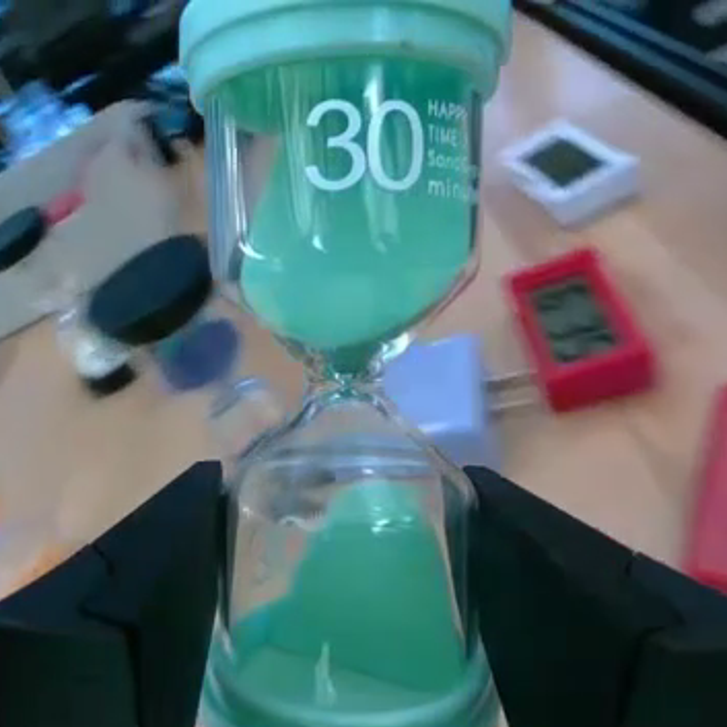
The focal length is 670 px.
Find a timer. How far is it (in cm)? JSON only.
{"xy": [587, 347], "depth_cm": 22.4}
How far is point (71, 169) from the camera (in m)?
0.56
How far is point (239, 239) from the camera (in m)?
0.09
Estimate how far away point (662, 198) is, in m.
0.28
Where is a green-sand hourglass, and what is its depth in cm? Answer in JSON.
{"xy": [340, 83], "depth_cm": 8.4}
